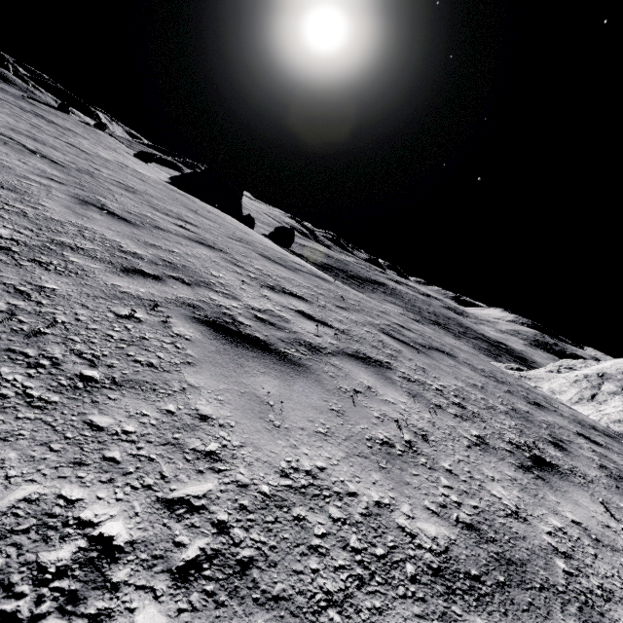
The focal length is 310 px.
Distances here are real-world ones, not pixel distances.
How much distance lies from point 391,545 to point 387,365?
287 centimetres

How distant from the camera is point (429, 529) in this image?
66.8 inches

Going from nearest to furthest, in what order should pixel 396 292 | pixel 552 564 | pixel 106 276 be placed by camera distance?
1. pixel 552 564
2. pixel 106 276
3. pixel 396 292

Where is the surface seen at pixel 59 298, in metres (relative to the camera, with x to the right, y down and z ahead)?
(-1.77, -0.09, 2.20)

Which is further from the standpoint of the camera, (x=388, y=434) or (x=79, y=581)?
(x=388, y=434)

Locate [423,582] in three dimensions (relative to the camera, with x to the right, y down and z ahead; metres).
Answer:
(0.50, 1.20, 1.38)

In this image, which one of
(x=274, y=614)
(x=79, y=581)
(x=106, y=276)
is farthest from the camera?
(x=106, y=276)

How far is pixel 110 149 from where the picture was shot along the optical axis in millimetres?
28391

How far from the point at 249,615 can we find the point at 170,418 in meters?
0.92

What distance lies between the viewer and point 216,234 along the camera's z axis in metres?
8.31

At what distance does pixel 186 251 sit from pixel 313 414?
3.86 meters

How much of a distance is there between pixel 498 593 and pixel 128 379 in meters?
2.18

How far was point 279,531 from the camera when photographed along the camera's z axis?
1.30m

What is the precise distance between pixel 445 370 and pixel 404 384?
7.31 feet

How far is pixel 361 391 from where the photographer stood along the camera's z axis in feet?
9.79

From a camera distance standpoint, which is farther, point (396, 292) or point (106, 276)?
point (396, 292)

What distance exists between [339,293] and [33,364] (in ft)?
22.8

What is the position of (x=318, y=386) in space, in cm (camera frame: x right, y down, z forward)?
(6, 65, 268)

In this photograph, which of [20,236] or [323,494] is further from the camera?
[20,236]

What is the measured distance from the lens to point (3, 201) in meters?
3.50

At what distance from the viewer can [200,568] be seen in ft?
3.47

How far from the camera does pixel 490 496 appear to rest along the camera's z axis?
2262 mm

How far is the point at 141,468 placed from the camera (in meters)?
1.29
